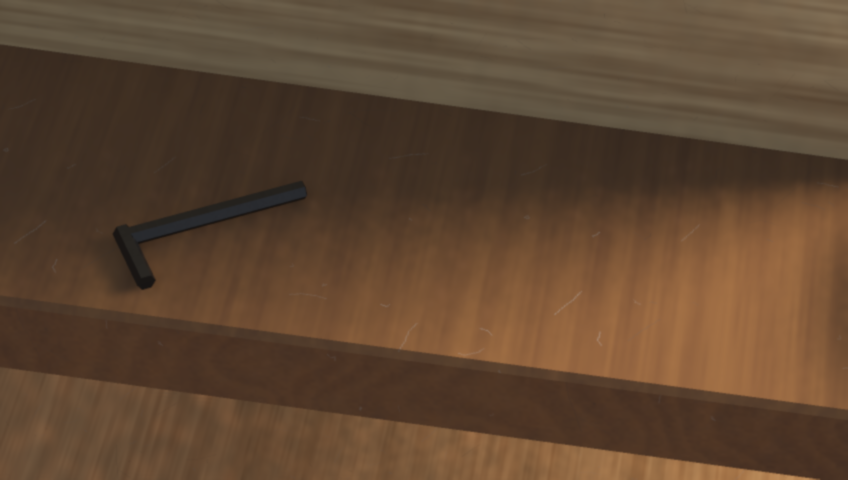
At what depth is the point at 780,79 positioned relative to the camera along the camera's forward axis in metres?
0.80

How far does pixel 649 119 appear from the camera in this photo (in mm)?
816

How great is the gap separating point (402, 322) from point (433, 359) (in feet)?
0.05

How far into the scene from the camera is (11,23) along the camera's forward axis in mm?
834

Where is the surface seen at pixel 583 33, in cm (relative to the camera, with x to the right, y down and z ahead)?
(4.6, -6.0, 79.7)

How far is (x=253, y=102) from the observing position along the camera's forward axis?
0.82 meters

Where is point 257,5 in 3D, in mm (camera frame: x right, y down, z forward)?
(-49, -70, 811)

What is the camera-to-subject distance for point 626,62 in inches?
31.57

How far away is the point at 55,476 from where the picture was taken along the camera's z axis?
1677mm

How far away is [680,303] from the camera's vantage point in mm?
770

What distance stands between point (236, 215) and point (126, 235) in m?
0.03

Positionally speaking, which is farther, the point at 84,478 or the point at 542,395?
the point at 84,478

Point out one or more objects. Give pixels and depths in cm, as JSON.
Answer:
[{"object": "hex key", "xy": [193, 221], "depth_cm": 78.2}]

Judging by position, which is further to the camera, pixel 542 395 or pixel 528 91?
pixel 528 91

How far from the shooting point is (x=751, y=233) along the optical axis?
0.79 m

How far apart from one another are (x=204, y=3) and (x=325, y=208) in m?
0.07

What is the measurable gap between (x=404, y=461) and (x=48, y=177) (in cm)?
91.2

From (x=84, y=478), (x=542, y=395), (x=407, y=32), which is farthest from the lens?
(x=84, y=478)
